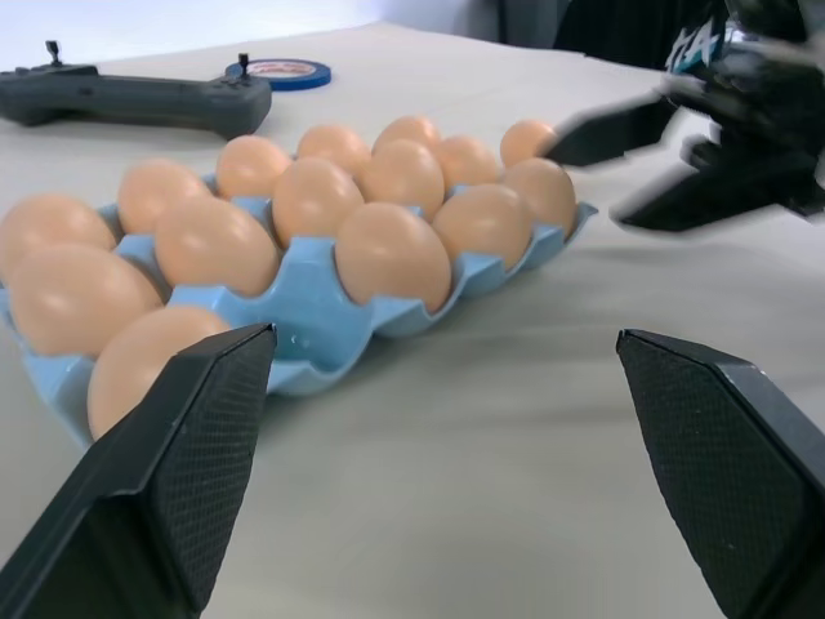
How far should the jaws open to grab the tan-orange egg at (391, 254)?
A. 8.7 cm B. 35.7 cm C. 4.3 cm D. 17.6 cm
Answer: C
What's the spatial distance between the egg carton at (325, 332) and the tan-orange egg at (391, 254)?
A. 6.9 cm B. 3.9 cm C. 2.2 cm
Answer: B
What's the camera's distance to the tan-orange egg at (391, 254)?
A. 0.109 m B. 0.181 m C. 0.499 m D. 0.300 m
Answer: B
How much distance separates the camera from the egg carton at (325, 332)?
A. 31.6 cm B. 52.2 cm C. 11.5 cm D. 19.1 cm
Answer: D
